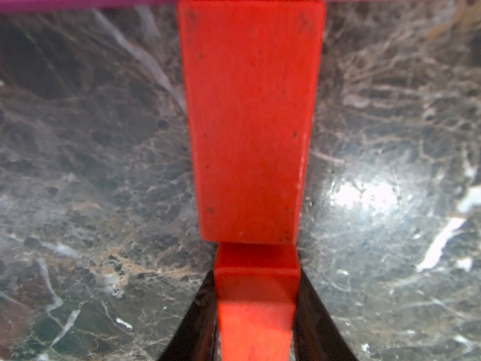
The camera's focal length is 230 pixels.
TCP lateral offset to the red building block at pixel x=266, y=284 (cm; count right as positive): 0.4
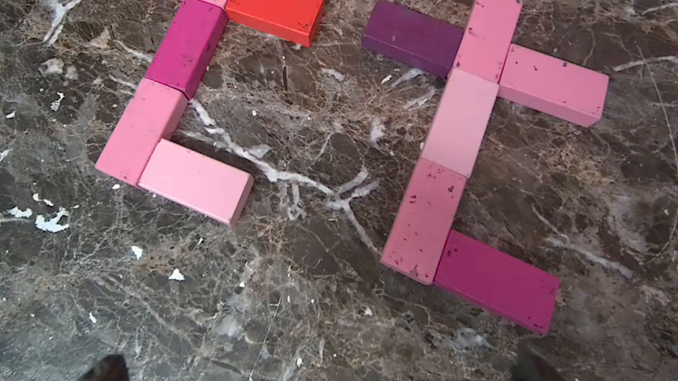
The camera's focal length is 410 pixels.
TCP lateral offset to the pale pink block at pixel x=549, y=84 (cm; count right as positive): 14.1
